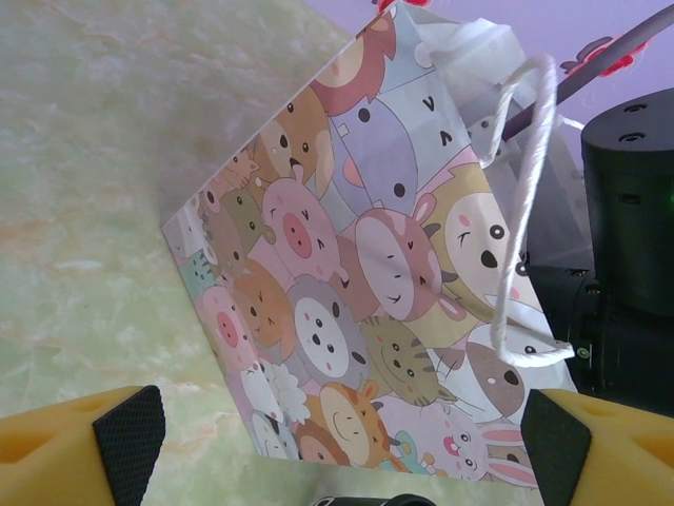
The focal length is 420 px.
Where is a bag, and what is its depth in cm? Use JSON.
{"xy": [340, 252], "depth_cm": 21.1}
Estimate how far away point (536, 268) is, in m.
0.201
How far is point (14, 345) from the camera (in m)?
0.267
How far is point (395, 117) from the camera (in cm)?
17.0
